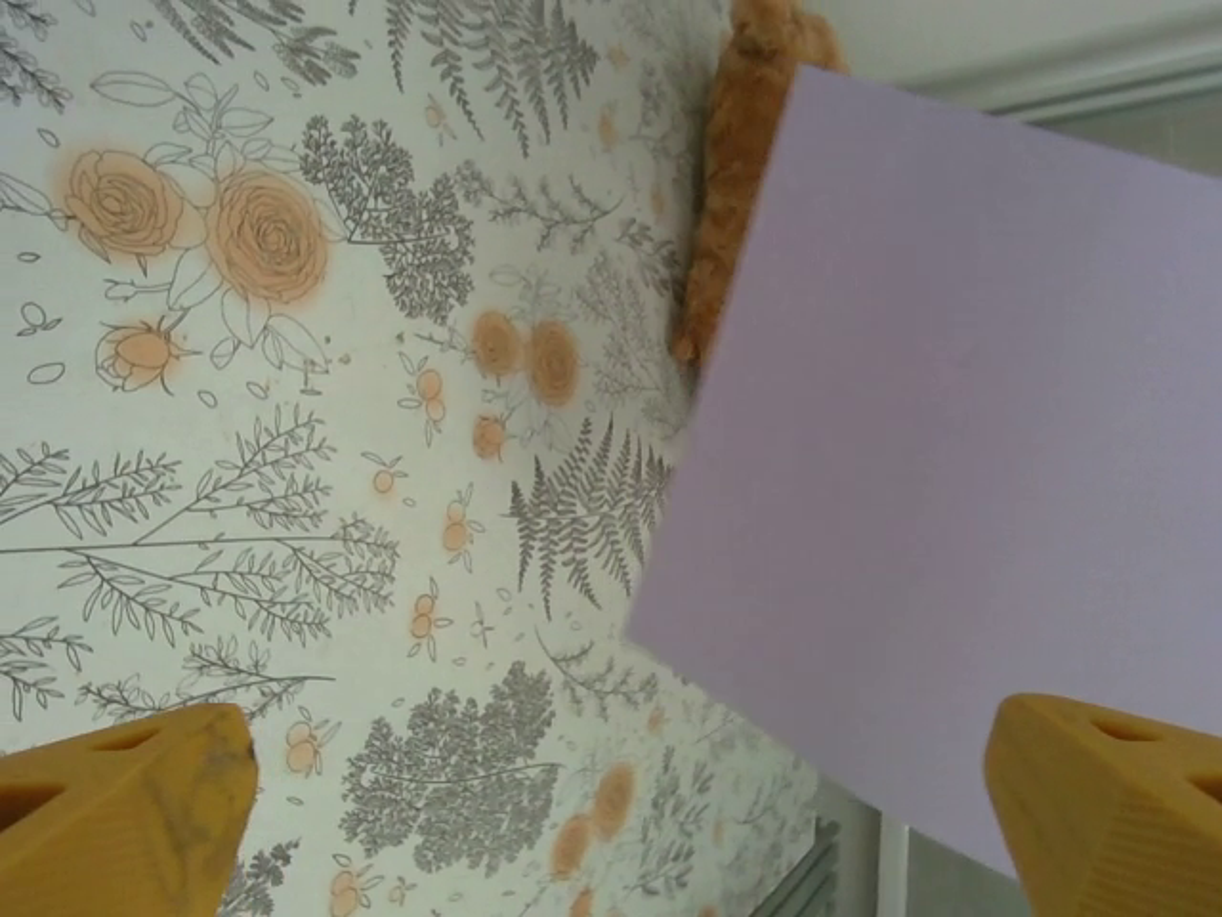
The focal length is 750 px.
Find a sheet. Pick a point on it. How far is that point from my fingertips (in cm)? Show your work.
Where the fingertips would meet: at (618, 738), depth ≈ 9.3 cm
Sheet: at (972, 461), depth ≈ 21.3 cm
Forward = object depth − fingertip depth = 21.3 − 9.3 = 12.0 cm
Right of the fingertips ≈ 10.3 cm
Down from the fingertips ≈ -3.4 cm
Total distance = √(forward² + right² + down²) = √(12.0² + 10.3² + (-3.4)²) = 16.2 cm
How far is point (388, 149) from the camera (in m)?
0.27
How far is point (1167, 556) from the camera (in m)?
0.20
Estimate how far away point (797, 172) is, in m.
0.23
